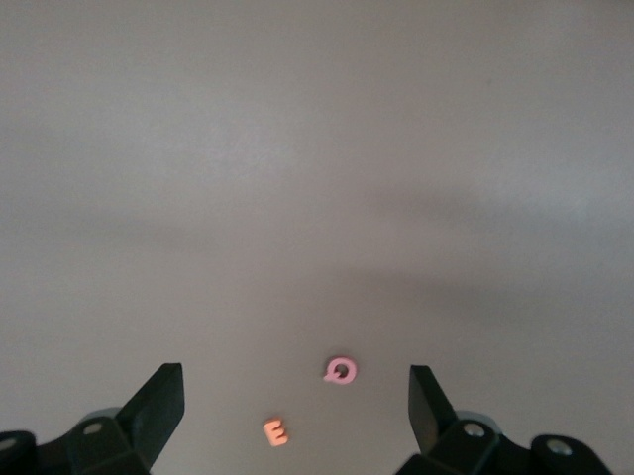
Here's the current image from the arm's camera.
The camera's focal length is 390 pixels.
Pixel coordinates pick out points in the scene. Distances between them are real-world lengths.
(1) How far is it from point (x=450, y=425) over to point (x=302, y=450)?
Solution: about 16.7 inches
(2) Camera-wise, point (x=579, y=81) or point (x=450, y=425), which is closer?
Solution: point (x=450, y=425)
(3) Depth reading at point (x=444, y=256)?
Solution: about 16.8 inches
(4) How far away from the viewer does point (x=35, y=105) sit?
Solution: about 16.8 inches
